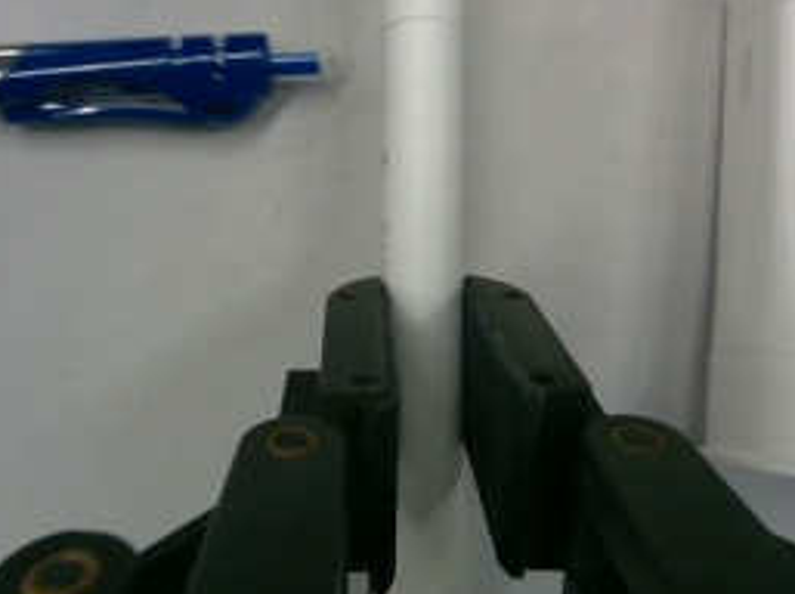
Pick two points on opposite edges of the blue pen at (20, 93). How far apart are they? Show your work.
Physical size ≈ 1.4 cm
Edges: (20, 44), (20, 122)
Apparent size = 122 - 44 = 78 px
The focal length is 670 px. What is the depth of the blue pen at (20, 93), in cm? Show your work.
Depth = focal length * physical size / apparent size = 670 * 1.4 / 78 = 12.0 cm
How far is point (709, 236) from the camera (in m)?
0.13
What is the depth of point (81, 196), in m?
0.13
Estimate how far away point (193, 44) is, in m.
0.12
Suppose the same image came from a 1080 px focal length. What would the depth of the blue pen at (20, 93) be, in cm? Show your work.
Depth = focal length * physical size / apparent size = 1080 * 1.4 / 78 = 19.4 cm
